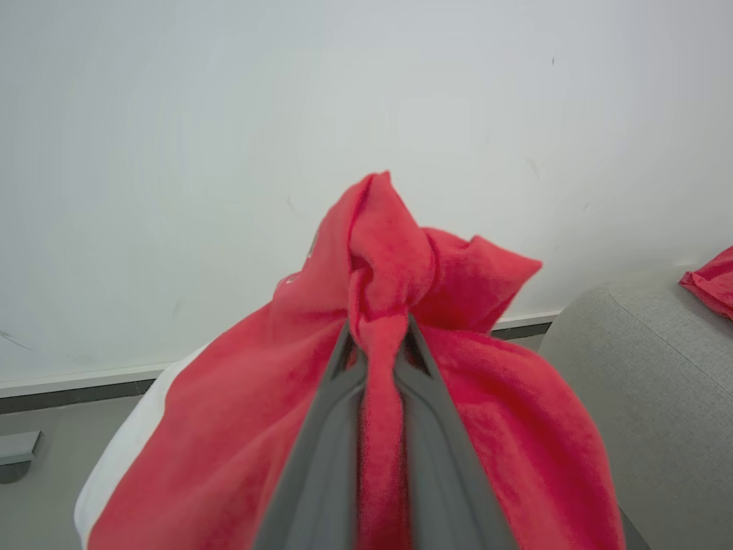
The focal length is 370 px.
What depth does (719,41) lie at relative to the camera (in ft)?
2.034

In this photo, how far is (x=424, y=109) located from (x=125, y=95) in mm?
396

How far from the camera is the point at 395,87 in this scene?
1.755 feet

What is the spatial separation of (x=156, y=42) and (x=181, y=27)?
0.033 metres

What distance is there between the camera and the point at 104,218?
525 mm

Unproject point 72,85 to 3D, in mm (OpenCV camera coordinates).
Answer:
(-346, -225, 438)

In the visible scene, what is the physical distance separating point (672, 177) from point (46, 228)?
1123mm

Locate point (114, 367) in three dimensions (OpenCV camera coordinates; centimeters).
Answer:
(-45.0, 16.6, 65.5)

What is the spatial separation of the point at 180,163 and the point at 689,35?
83.5 centimetres

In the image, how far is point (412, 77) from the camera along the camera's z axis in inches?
21.04

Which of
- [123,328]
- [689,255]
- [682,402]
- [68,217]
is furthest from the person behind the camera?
[689,255]

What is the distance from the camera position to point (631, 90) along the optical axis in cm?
63.2

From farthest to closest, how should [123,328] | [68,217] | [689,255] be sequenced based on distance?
[689,255] → [123,328] → [68,217]

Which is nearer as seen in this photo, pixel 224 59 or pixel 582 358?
pixel 224 59

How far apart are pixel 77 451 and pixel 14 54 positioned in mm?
579

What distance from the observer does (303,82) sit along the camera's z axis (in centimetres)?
50.2

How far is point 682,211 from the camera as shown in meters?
0.829

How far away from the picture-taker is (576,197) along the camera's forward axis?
72.6cm

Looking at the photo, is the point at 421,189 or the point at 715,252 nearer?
the point at 421,189

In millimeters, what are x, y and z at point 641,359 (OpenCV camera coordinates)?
(355, 109, 463)

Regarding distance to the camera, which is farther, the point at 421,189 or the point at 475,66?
the point at 421,189

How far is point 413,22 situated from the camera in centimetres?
49.7

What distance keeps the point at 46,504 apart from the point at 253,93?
66.7cm
